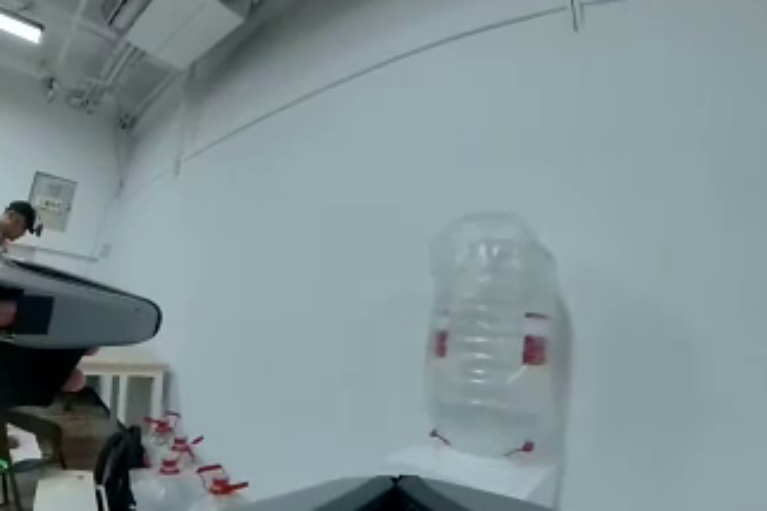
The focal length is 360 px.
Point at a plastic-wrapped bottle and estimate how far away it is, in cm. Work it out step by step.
Location: (491, 349)
Opposite edges: (494, 213), (494, 454)
Size in the image = 454 - 213 = 241 px
Actual size ~ 48.1 cm
Depth = focal length * actual size / size in the image = 360 * 48.1 / 241 = 71.9 cm
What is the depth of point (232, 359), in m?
1.537
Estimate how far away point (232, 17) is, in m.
1.747
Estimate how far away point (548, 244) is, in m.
0.860
